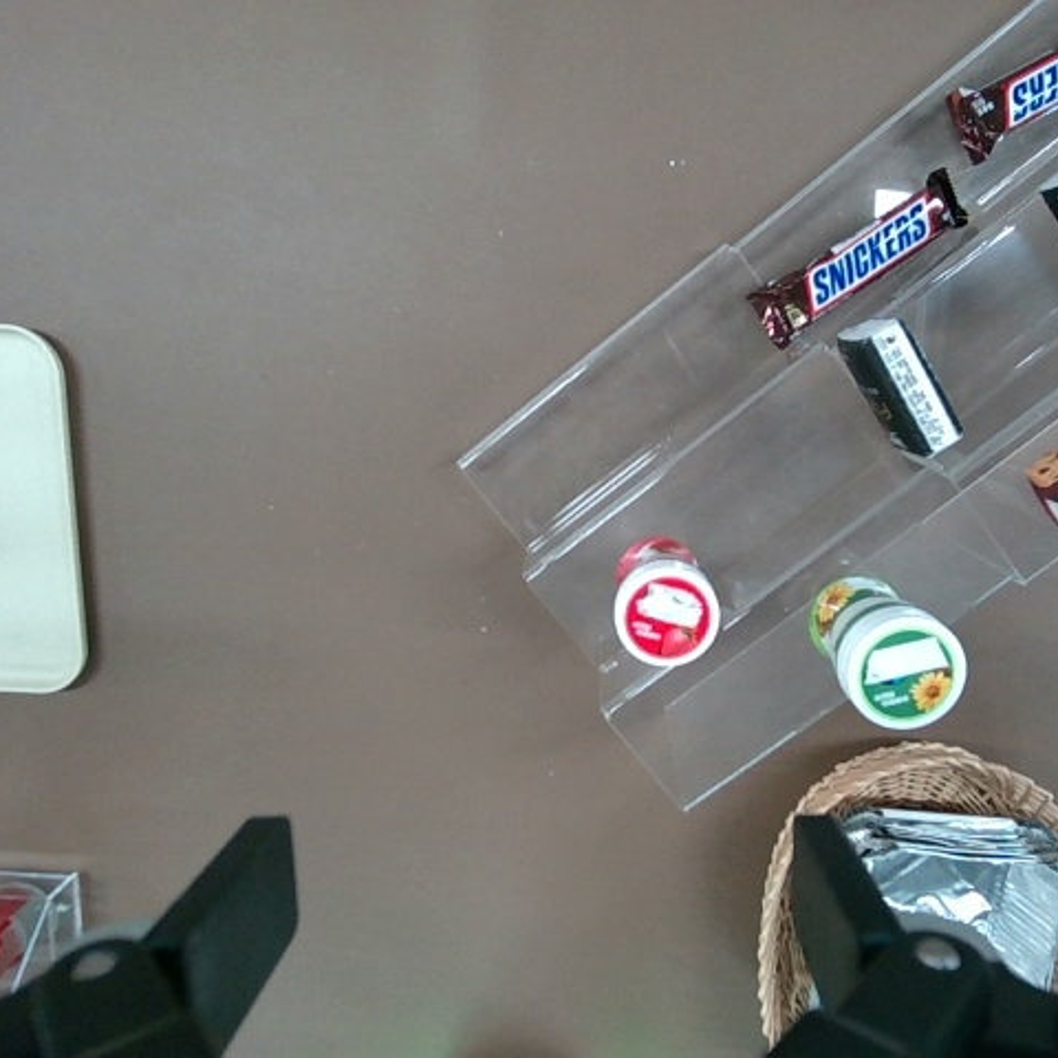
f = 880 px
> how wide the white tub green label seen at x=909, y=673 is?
~3.5 centimeters.
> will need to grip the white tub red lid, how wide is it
~4.8 centimeters.
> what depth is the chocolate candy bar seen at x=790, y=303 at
~50.4 centimeters.
